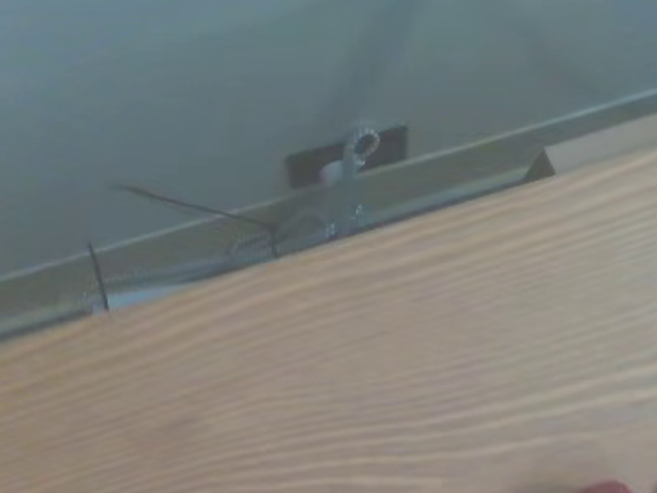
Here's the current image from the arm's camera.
range to the surface at 656,210	36.6 centimeters
the surface at 402,446 camera range	35.0 centimeters
the surface at 378,397 distance from lens	35.6 centimeters
measured depth of the surface at 344,327	36.5 centimeters
the surface at 62,457 depth value	35.9 centimeters
the surface at 402,446–the surface at 378,397 distance	1.7 centimeters
estimated 3D distance, the surface at 344,327 to the surface at 550,475	8.0 centimeters
